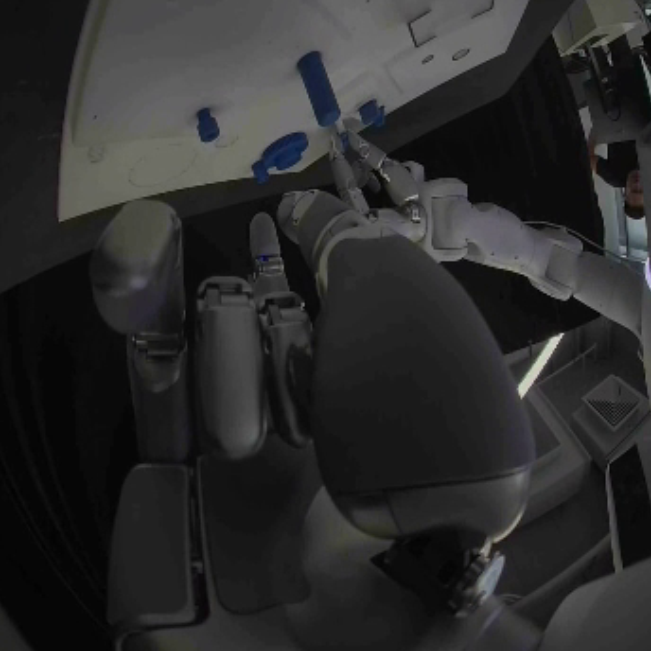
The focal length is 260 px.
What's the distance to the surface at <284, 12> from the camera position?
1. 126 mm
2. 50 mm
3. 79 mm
3
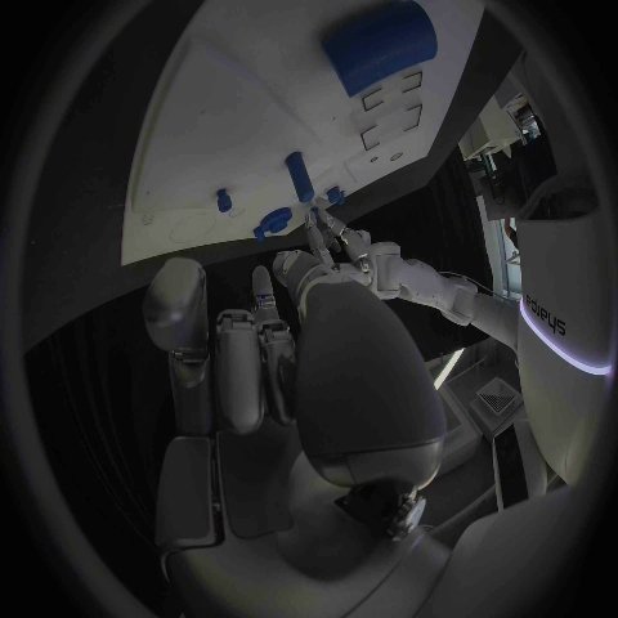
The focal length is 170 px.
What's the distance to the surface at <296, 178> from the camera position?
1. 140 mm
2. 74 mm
1
